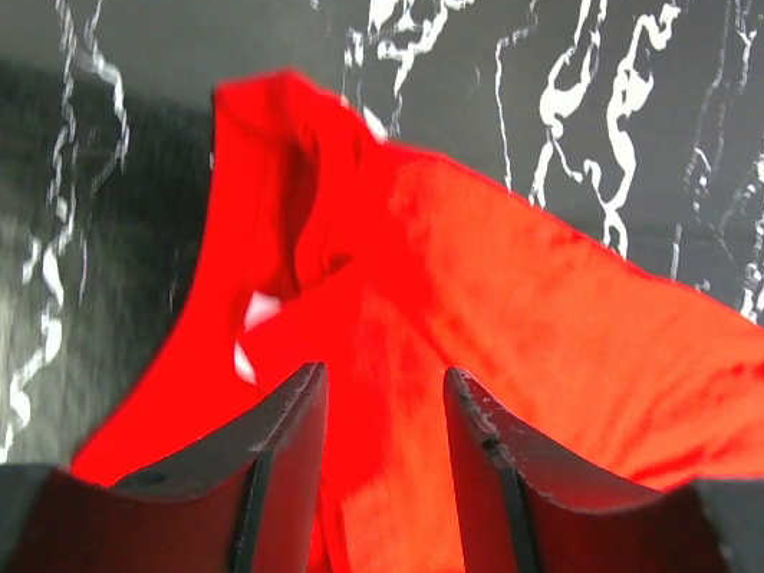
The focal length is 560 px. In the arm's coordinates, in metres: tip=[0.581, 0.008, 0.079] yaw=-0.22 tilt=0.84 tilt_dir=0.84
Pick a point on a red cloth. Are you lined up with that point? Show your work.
Red cloth: at (408, 269)
Where the gripper would land if lowered vertically: (317, 342)
Gap right in the image ≈ 0.033 m
Gap up in the image ≈ 0.024 m
Image right, in the arm's axes = (cos(yaw), sin(yaw)) = (cos(-0.22), sin(-0.22)) = (0.976, -0.218)
Image up, in the arm's axes = (-sin(yaw), cos(yaw)) = (0.218, 0.976)
Move = gap right × image right + gap up × image up = 0.033 × (0.976, -0.218) + 0.024 × (0.218, 0.976) = (0.037, 0.016) m
Target = tip + move = (0.581, 0.008) + (0.037, 0.016) = (0.618, 0.024) m
Length of the move = √(0.037² + 0.016²) = 0.040 m
Lined up (within 0.02 m)? 0.040 ≥ 0.02, so no
